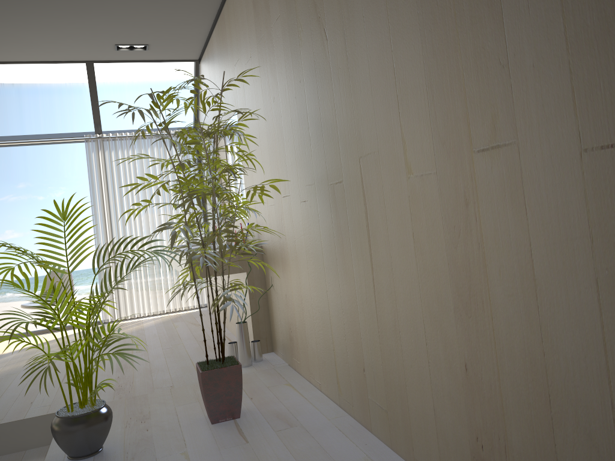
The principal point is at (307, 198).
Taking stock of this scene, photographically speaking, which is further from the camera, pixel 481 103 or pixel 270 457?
pixel 270 457

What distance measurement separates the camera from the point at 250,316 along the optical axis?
3.62 m

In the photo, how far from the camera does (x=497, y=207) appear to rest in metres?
1.38

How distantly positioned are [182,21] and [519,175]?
401 cm

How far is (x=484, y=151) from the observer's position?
4.60ft

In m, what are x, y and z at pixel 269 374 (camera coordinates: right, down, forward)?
(-0.24, 1.09, 3.30)

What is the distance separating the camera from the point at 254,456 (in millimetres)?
2183

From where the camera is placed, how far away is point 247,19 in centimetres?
363

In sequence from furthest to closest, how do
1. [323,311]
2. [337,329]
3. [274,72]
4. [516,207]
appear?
[274,72] → [323,311] → [337,329] → [516,207]

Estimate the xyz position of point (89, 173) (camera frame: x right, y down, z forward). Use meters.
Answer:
(-2.41, -0.27, 5.87)

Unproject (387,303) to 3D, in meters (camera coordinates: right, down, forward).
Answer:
(0.30, 0.40, 2.03)

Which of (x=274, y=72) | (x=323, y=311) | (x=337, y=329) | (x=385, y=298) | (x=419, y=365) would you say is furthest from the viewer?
(x=274, y=72)

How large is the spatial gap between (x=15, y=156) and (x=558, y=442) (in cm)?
1625

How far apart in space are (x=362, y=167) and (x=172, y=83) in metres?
15.1

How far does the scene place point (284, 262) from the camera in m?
3.33

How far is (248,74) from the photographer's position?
12.3ft

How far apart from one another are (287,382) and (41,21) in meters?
3.45

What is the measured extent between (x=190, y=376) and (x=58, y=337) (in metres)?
2.66

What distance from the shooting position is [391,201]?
1924 millimetres

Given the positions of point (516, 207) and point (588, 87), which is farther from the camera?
point (516, 207)

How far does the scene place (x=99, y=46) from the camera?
16.5 ft

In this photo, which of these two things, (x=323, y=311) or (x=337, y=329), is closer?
(x=337, y=329)

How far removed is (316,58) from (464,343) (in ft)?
4.87
